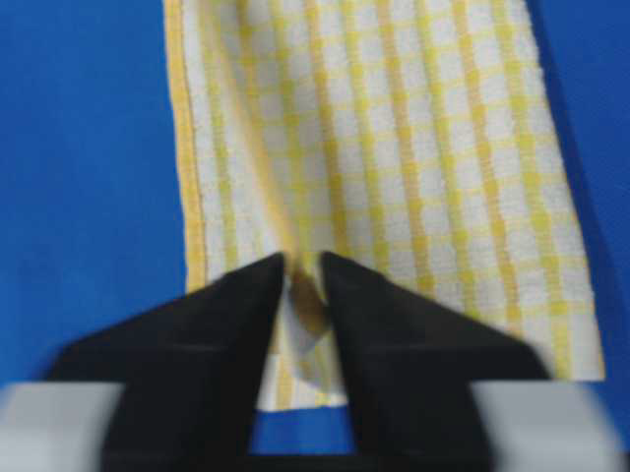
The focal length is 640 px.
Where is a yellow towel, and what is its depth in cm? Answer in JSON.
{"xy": [413, 148], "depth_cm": 21.4}
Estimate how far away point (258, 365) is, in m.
0.121
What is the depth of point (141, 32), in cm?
26.2
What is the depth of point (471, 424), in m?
0.078
